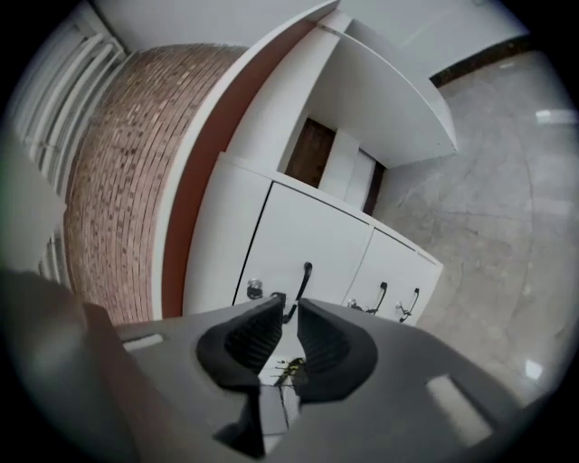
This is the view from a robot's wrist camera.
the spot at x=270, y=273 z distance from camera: 196mm
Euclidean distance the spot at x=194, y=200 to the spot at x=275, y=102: 204mm
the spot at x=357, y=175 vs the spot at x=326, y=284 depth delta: 527mm
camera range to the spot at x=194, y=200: 145mm
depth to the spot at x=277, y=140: 189mm
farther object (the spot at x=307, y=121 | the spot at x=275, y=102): the spot at x=307, y=121
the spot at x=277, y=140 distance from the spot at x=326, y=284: 248mm
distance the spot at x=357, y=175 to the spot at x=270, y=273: 806mm
